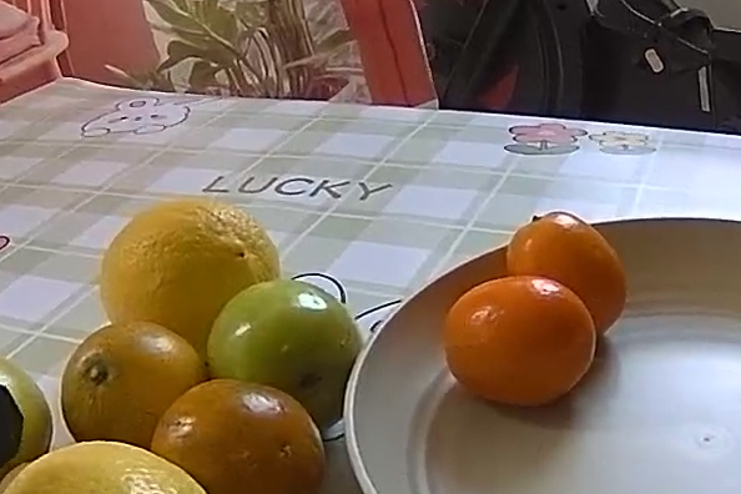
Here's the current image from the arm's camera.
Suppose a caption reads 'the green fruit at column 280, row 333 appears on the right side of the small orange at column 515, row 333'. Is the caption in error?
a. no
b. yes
b.
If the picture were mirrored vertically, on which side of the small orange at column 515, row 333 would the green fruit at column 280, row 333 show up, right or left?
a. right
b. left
b.
